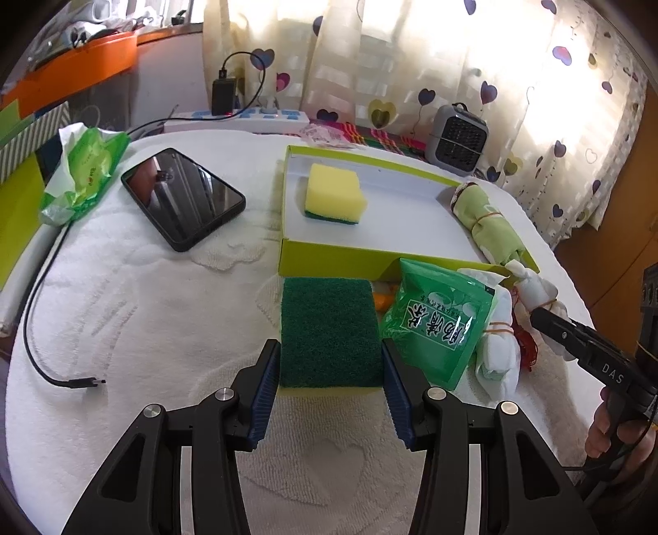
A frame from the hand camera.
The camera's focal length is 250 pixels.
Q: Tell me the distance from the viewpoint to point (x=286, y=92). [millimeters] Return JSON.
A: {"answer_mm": 400}
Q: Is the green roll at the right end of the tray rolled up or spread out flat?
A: Rolled up
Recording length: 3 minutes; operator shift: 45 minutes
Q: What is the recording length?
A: 3 minutes
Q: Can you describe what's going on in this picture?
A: A black two-jawed gripper is holding a green and yellow sponge over a white towel-covered surface with a phone, a green-rimmed tray, a green packet and rolled cloths, in front of a curtain with a heart and balloon pattern.
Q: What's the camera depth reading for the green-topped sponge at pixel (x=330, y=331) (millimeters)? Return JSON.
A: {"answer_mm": 112}
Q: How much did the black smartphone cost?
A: Can't tell from the photo
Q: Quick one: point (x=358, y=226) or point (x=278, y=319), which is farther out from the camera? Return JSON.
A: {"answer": "point (x=358, y=226)"}
